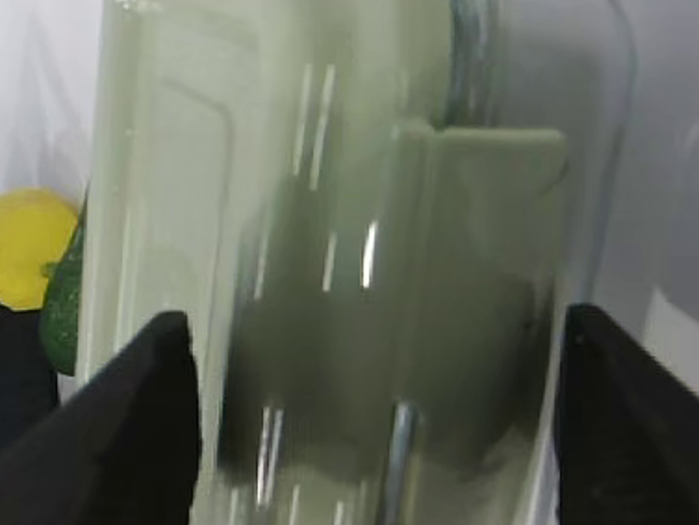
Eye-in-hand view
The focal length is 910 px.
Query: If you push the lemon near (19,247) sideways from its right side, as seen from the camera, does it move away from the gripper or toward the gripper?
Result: away from the gripper
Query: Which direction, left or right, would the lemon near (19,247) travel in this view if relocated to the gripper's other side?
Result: right
